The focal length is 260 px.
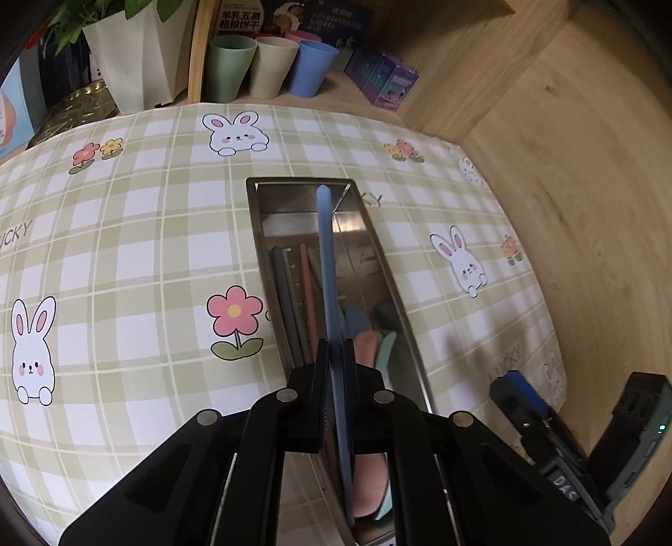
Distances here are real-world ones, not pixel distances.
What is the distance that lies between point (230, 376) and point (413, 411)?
13.3cm

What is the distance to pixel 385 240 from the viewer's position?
26.2 centimetres

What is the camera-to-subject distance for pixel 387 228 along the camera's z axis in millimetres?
271

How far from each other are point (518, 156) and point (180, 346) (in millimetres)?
595

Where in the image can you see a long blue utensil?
(327, 269)

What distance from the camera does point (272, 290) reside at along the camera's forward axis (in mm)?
155

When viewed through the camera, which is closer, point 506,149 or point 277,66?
point 277,66

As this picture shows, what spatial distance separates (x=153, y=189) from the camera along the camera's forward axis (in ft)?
0.621

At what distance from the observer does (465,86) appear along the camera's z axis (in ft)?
1.088

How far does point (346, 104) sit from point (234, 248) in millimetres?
399

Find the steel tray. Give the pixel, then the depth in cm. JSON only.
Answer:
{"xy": [387, 278], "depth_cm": 19.1}

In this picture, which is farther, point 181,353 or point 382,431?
point 181,353

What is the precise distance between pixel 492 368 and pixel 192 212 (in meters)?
0.353

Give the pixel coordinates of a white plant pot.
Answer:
[135, 55]

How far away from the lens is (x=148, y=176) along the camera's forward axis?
19.2 centimetres

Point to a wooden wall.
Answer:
[588,210]

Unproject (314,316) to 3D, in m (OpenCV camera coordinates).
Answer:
(-0.015, 0.028, 0.199)

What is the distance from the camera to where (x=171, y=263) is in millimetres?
174

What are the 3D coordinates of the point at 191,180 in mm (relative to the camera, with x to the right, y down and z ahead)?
(-137, -96, 209)

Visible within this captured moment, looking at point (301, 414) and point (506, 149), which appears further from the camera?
point (506, 149)

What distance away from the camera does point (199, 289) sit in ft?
0.575
